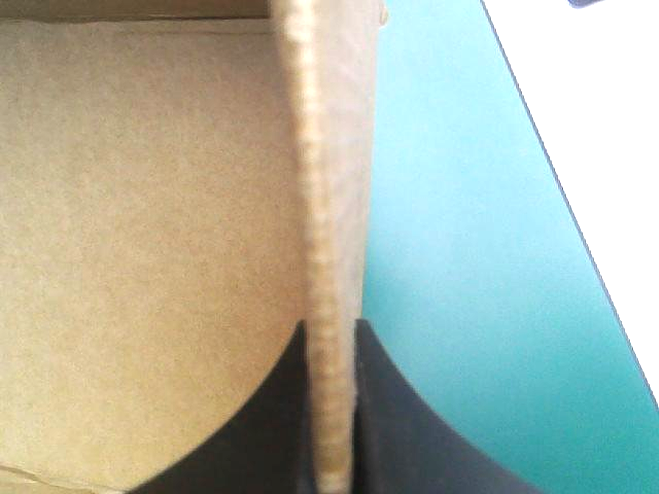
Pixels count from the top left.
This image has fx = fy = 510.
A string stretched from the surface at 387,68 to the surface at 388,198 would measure 7.5 centimetres.
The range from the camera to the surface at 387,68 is 29.4 centimetres.
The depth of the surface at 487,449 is 28.8 centimetres.
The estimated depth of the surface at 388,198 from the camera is 29.3 centimetres.
